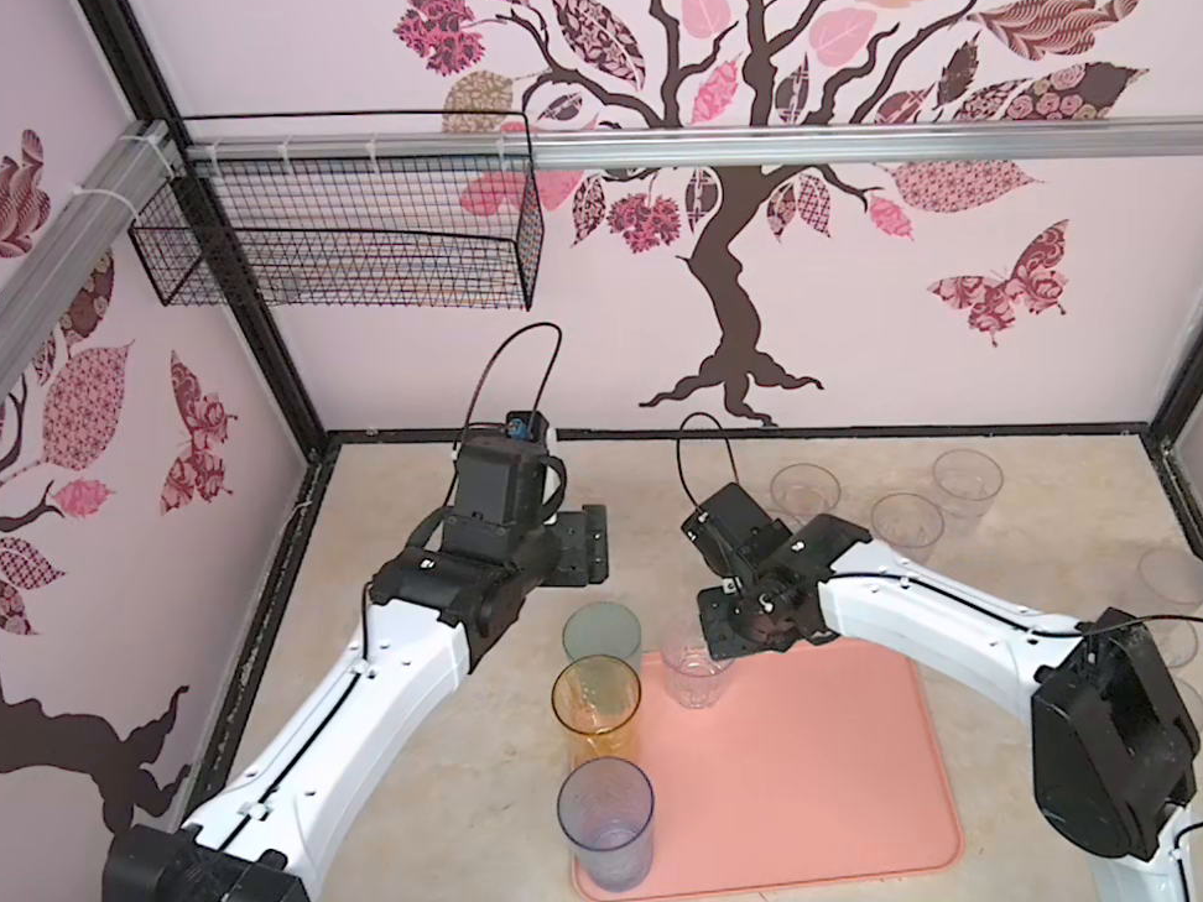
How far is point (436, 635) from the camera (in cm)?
54.3
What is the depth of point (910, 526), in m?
1.100
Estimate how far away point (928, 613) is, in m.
0.594
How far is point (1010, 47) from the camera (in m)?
0.892
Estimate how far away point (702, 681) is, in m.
0.975
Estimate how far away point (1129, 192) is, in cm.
103.1
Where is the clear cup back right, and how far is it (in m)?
(961, 486), 1.127 m
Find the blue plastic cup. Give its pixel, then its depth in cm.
(605, 801), 80.8 cm
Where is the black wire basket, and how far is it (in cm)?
(255, 212), 96.1 cm
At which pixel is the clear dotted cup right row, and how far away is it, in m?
(1177, 578), 1.007 m
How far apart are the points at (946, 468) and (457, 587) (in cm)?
69.9
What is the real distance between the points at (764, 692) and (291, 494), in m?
0.712
